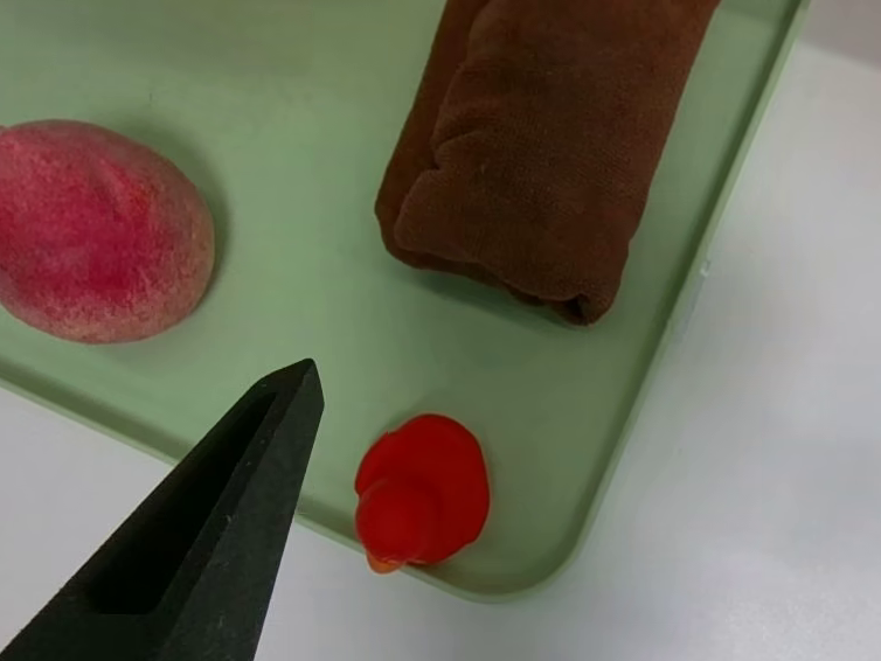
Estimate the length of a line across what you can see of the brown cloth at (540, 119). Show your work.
Physical span ≈ 8.4 cm
Edges: (422, 78), (658, 161)
Apparent span = √((658 - 422)² + (161 - 78)²) = 250 px
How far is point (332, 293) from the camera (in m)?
0.28
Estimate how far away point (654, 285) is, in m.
0.27
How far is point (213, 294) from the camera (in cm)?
28.5
